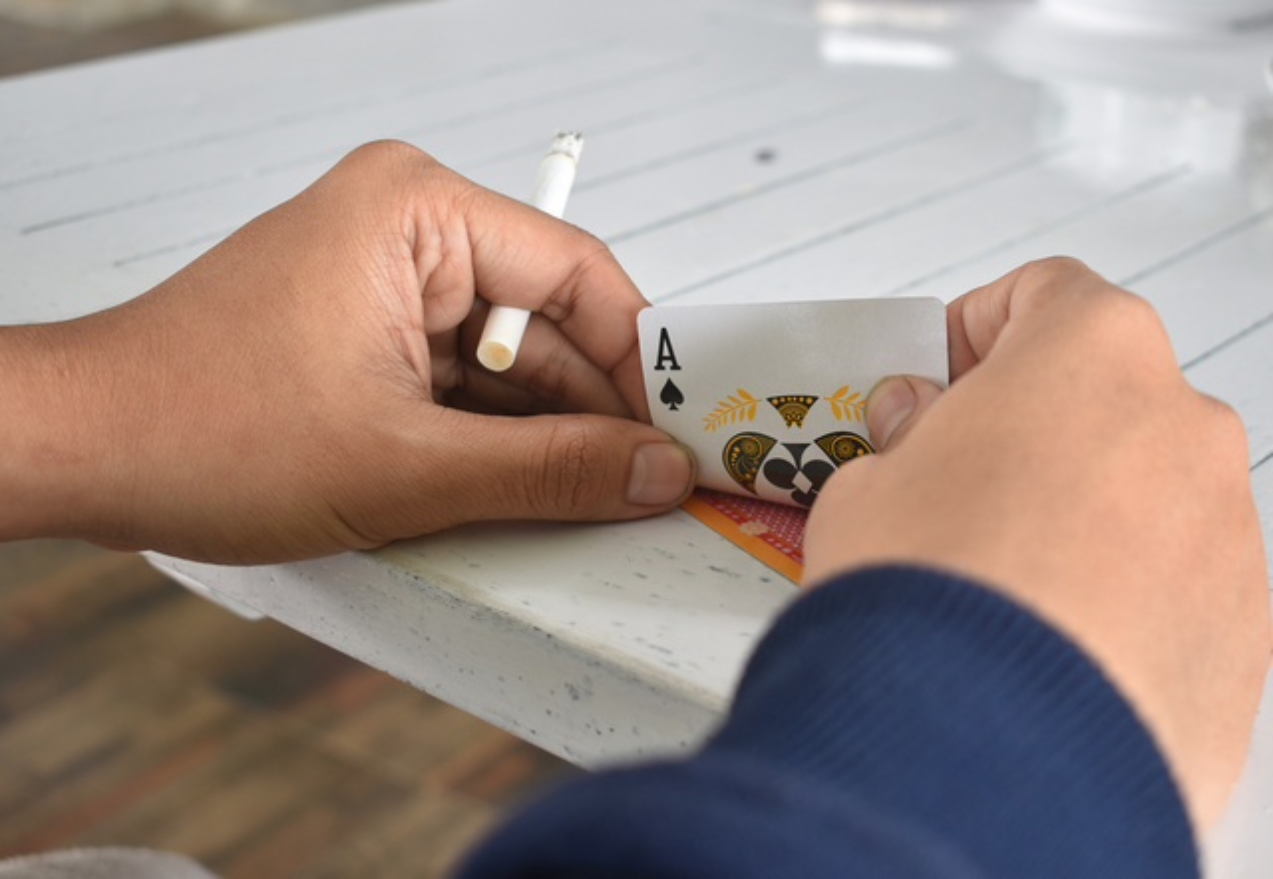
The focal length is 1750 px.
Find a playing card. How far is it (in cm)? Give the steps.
Location: (782, 382)
Endpoints: (651, 414), (945, 347)
Size in pixels = √((945 - 651)² + (414 - 347)²) = 302 px
True size ≈ 6.3 cm
Depth = focal length · true size / size in pixels = 1750 · 6.3 / 302 = 36.5 cm
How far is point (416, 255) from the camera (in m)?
0.376
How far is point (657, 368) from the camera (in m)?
0.375
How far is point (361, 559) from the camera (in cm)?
36.8
